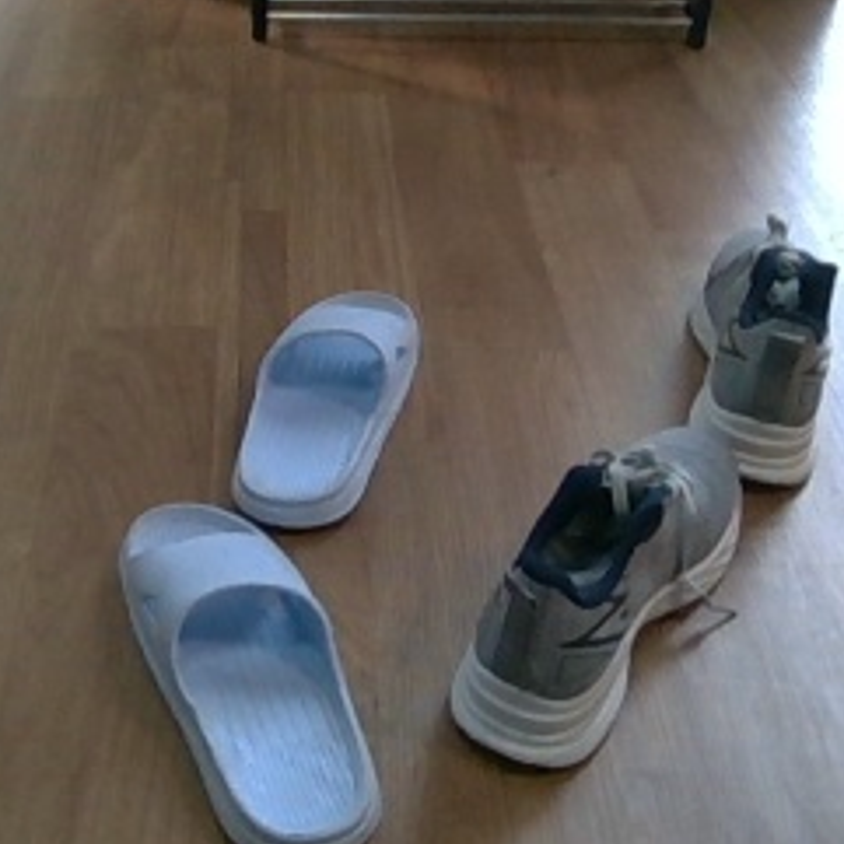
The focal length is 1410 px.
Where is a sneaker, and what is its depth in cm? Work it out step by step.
Pixel: (758, 316)
Edge pixels: (703, 345), (828, 355)
Apparent size = sqrt((828 - 703)**2 + (355 - 345)**2) = 125 px
Real size ~ 8.2 cm
Distance from the camera = focal length * real size / apparent size = 1410 * 8.2 / 125 = 92.5 cm
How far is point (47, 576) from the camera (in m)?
0.82
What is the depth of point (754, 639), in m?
0.78
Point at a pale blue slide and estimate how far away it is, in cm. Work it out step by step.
Pixel: (236, 639)
Edge pixels: (176, 716), (335, 644)
Apparent size = sqrt((335 - 176)**2 + (716 - 644)**2) = 175 px
Real size ~ 9.1 cm
Distance from the camera = focal length * real size / apparent size = 1410 * 9.1 / 175 = 73.3 cm
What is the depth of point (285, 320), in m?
1.04
